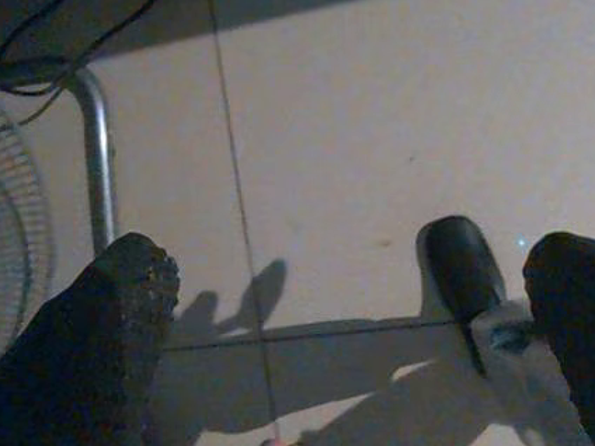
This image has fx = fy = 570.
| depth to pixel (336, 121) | 64.3 cm |
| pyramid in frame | 0 |
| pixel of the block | no block visible |
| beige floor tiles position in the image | (410, 139) |
